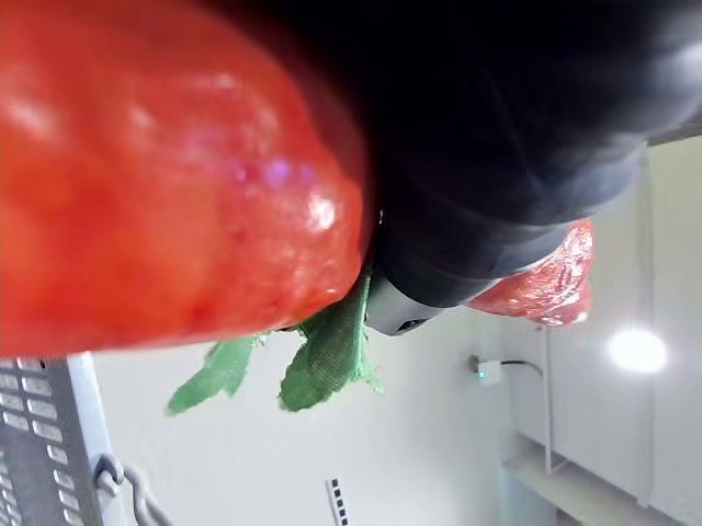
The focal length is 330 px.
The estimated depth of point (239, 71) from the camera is 4.9 centimetres.
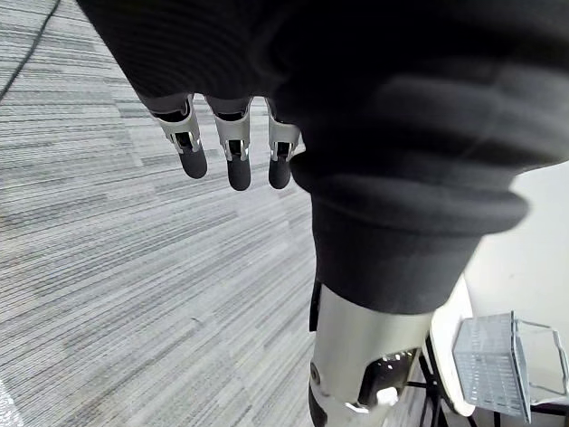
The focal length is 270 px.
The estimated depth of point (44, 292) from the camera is 45.5 centimetres.
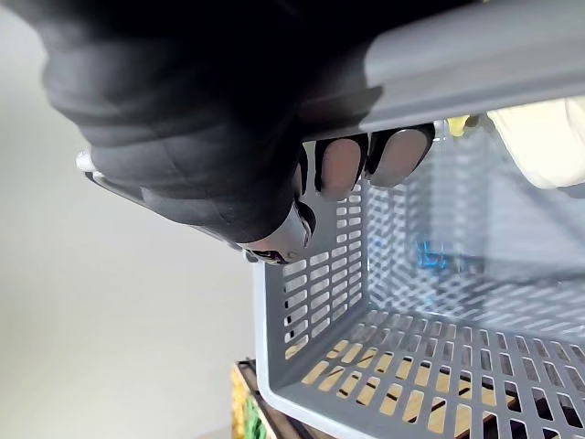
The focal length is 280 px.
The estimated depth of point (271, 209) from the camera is 7.9 centimetres.
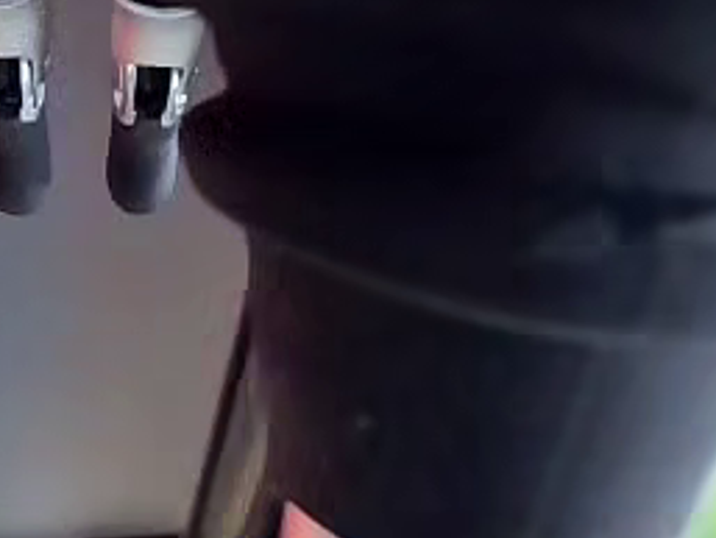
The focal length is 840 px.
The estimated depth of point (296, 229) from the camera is 6.3 centimetres.
